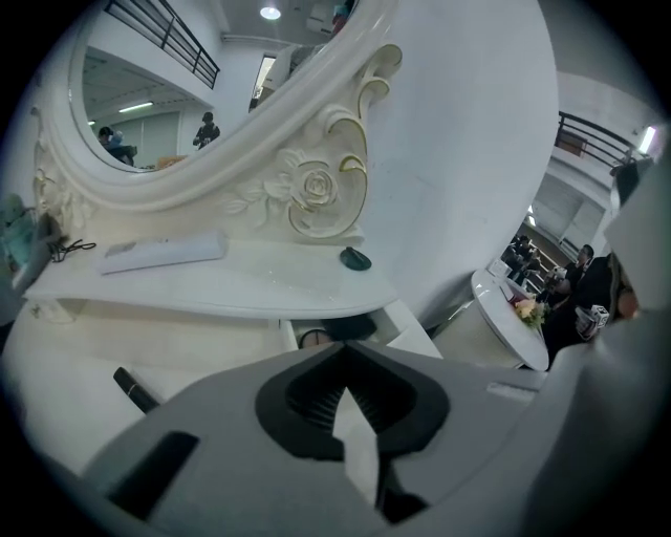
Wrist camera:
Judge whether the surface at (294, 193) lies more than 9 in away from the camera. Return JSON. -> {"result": false}
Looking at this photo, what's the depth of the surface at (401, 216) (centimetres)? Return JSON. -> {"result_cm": 34.0}
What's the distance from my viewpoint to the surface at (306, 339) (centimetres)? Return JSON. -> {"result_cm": 19.6}
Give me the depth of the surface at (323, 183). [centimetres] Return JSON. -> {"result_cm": 19.0}
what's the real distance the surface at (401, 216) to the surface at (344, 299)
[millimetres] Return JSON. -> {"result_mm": 251}
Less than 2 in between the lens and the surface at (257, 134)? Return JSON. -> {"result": false}
